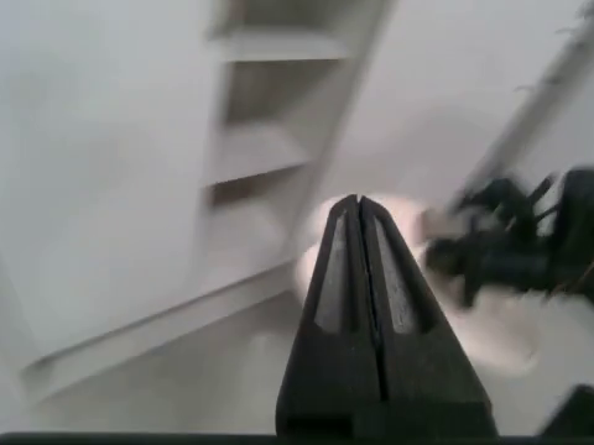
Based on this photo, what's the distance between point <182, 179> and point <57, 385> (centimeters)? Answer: 35.8 centimeters
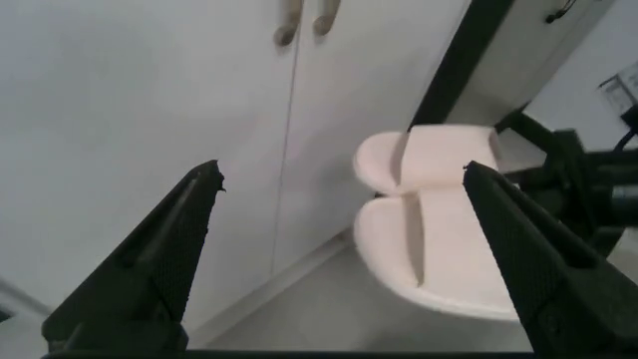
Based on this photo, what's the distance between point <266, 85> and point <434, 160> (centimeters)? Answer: 18.1 centimeters
